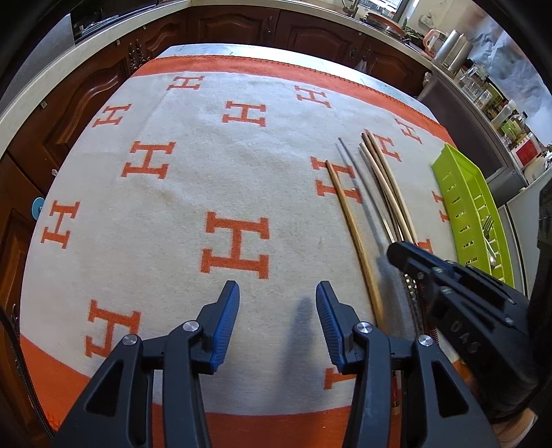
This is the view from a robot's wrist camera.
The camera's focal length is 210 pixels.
The range from the camera to the point at (267, 131) is 19.7 cm.
The range from the camera to the point at (324, 344) is 13.0 cm.
The camera sees the point at (215, 99) at a depth of 20.7 cm.
Between the point at (336, 291) and the point at (402, 233), the nearer to the camera turns out to be the point at (336, 291).
Seen from the camera, the point at (283, 190) lies at a depth of 17.2 cm.
Going straight from the point at (336, 291) to the point at (324, 344) covers 4.0 cm.
From where the picture was taken, the point at (122, 142) is about 16.2 cm away.
